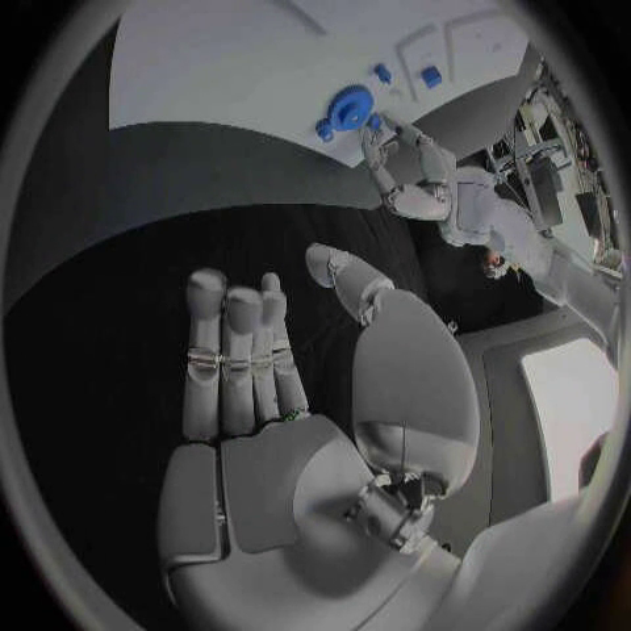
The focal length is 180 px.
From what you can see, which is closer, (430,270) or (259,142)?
(259,142)

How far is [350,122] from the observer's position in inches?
6.58

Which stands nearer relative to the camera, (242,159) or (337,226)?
(242,159)

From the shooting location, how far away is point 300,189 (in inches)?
12.81

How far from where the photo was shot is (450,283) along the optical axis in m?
1.822

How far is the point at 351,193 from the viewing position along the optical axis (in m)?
0.446

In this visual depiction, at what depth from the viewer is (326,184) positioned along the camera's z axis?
0.349m

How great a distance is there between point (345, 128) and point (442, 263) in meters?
2.303

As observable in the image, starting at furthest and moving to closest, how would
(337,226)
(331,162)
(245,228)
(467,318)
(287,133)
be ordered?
(467,318) > (337,226) > (245,228) > (331,162) > (287,133)

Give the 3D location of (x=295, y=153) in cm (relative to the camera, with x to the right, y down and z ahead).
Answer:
(-2.4, -19.0, 22.3)

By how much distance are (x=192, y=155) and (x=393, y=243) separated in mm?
1633

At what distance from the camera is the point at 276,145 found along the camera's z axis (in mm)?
193

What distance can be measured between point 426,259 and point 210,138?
7.974 feet

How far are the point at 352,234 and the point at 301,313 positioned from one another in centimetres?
57.8

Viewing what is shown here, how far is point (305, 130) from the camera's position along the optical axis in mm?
182

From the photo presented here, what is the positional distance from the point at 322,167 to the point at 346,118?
13.1cm

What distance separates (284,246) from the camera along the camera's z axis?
28.27 inches

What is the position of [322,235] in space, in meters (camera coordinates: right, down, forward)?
(0.058, -0.312, 0.861)

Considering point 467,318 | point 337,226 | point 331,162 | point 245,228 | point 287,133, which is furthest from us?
point 467,318

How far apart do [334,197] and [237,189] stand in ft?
0.901

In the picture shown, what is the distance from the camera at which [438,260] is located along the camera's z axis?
6.061 ft

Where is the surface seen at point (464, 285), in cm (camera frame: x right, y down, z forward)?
(187.6, -27.5, 169.4)

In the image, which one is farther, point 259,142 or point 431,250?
point 431,250
